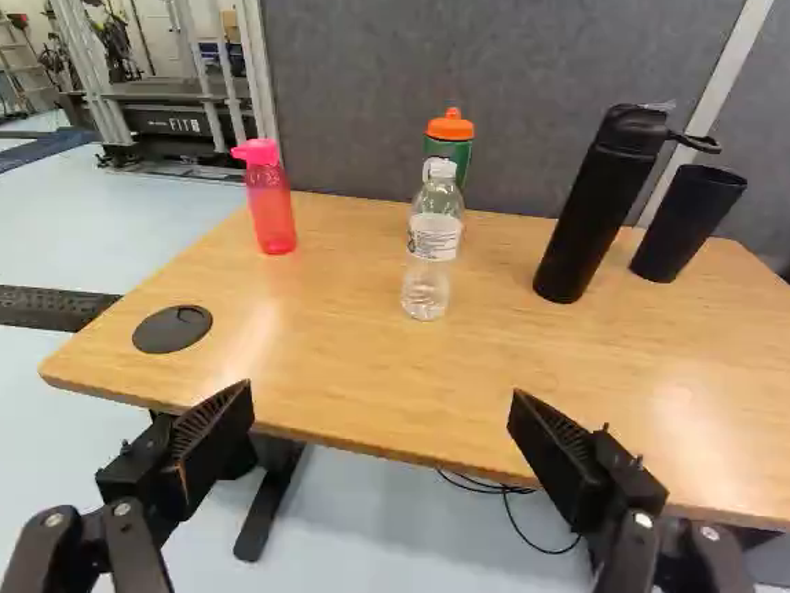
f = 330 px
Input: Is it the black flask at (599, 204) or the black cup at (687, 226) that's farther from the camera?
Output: the black cup
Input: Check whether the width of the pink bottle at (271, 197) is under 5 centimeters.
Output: no
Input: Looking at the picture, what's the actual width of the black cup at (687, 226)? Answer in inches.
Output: 3.3 inches
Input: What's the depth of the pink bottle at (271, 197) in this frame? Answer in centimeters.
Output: 52.0 centimeters
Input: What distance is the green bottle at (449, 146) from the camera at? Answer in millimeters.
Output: 478 millimeters
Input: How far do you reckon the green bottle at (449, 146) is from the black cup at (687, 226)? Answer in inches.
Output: 14.9 inches
